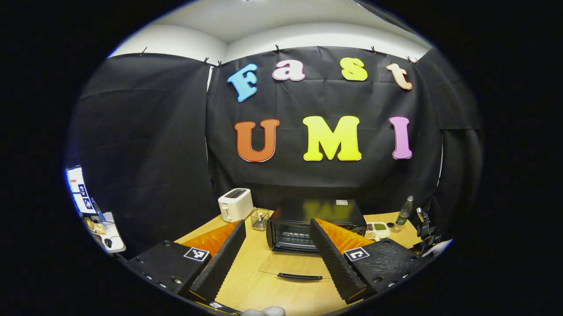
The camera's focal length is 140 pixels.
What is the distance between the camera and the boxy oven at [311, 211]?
17.3 inches
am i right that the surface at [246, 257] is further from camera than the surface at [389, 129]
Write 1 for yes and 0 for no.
0
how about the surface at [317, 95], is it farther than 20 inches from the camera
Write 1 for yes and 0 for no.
1
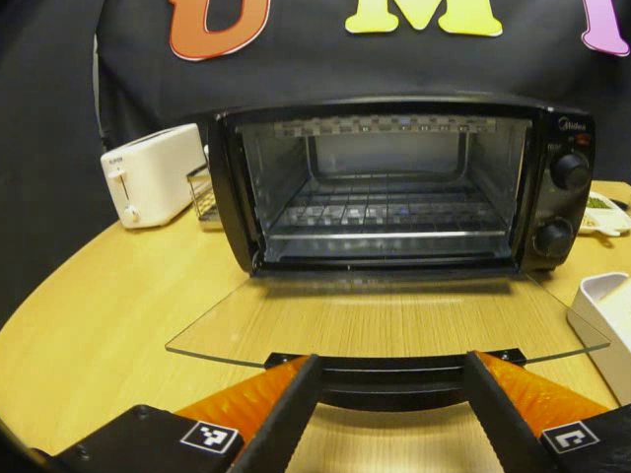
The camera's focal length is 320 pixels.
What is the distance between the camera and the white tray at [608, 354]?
5.0 inches
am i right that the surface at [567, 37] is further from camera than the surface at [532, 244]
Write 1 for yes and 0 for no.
1
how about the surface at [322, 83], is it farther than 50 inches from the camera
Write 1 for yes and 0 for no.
0
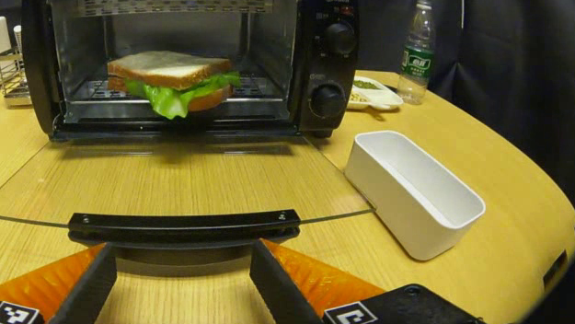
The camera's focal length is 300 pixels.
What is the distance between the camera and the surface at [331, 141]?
13.5 inches
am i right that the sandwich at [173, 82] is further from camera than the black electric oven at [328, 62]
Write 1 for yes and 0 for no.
0
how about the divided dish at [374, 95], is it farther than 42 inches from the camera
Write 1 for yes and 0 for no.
0
